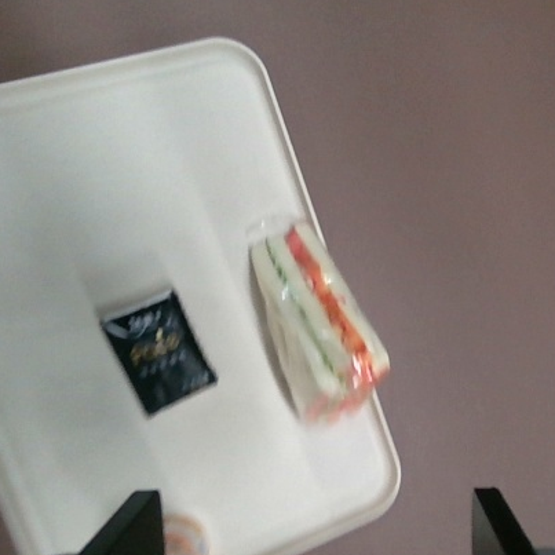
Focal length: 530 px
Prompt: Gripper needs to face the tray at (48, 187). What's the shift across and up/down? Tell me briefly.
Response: About 20.3 centimetres to the left and 11.1 centimetres up.

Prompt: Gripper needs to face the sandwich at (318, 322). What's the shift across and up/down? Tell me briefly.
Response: About 1.8 centimetres to the left and 1.7 centimetres up.

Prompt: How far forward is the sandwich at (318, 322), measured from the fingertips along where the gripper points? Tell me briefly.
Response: Something like 22.7 centimetres.

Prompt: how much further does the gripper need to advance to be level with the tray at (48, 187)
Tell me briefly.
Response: About 22.3 centimetres.

